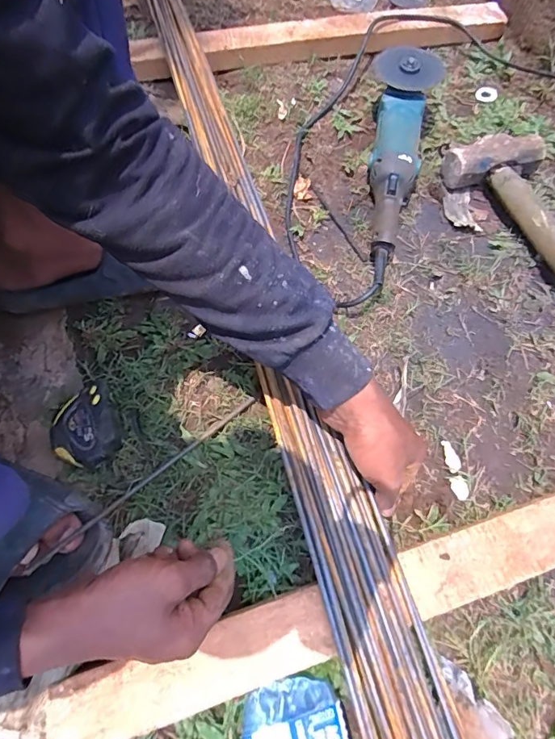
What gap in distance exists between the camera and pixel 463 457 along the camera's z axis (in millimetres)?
477

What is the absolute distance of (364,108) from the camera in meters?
0.67

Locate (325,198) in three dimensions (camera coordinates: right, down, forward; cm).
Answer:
(6.7, -23.9, 60.7)

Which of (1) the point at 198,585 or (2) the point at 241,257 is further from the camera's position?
(1) the point at 198,585

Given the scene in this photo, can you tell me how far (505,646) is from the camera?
1.336ft

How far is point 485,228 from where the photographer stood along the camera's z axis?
0.59 meters

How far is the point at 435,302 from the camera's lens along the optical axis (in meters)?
0.54

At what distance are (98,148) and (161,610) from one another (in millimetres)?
302

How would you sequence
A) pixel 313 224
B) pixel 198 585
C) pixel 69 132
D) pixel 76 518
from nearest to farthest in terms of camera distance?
1. pixel 69 132
2. pixel 198 585
3. pixel 76 518
4. pixel 313 224

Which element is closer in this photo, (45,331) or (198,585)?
(198,585)

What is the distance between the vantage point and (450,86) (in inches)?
27.38

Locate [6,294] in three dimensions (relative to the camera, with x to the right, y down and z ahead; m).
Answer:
(-0.318, -0.090, 0.535)

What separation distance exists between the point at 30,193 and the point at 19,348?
0.31m

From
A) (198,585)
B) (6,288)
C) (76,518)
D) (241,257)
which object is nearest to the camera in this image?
(241,257)

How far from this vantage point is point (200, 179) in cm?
28.5

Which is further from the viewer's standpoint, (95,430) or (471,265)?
(471,265)

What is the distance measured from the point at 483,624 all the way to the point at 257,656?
0.20 metres

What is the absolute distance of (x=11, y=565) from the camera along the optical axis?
1.329 ft

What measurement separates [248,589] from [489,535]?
0.22m

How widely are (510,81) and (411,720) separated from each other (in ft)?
2.83

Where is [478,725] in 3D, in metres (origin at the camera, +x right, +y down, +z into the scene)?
(0.157, 0.276, 0.368)

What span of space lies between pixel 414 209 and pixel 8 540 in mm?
590

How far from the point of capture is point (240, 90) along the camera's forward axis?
0.71m
